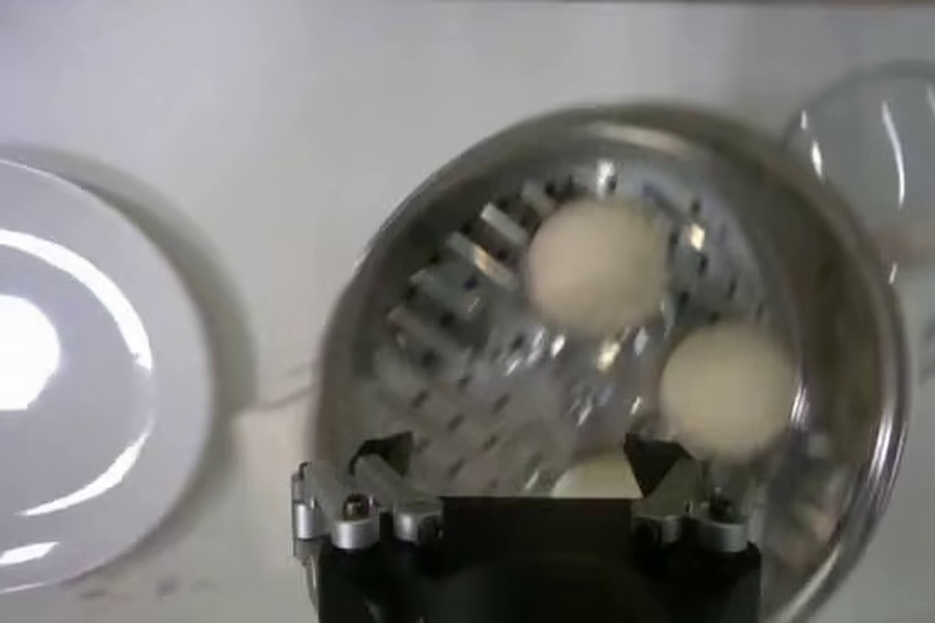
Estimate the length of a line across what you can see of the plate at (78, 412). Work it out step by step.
Actual size ≈ 29.1 cm
Edges: (79, 188), (79, 574)
Size in pixels = 574 − 188 = 386 px
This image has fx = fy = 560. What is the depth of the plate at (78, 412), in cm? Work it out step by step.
Depth = focal length × actual size / size in pixels = 560 × 29.1 / 386 = 42.2 cm
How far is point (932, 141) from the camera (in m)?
0.50
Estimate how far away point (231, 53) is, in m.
0.41
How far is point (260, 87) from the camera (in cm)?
41.2
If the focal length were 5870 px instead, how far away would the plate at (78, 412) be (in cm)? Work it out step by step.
Depth = focal length × actual size / size in pixels = 5870 × 29.1 / 386 = 442.5 cm
